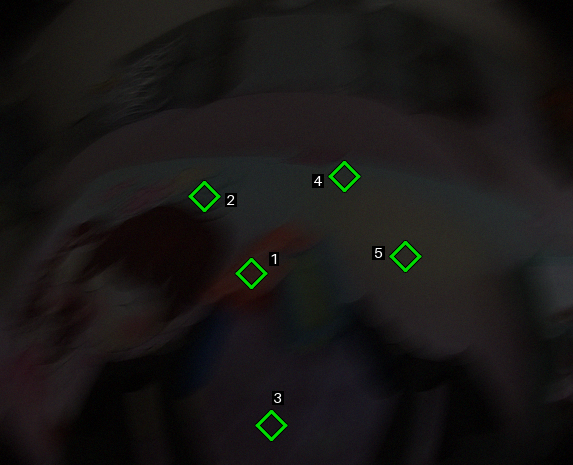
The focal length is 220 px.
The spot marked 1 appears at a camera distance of 120 millimetres.
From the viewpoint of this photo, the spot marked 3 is 84 millimetres away.
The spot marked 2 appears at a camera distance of 201 millimetres.
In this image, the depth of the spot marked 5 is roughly 141 millimetres.
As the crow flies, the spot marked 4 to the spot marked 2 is 140 millimetres.
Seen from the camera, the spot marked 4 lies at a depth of 207 millimetres.
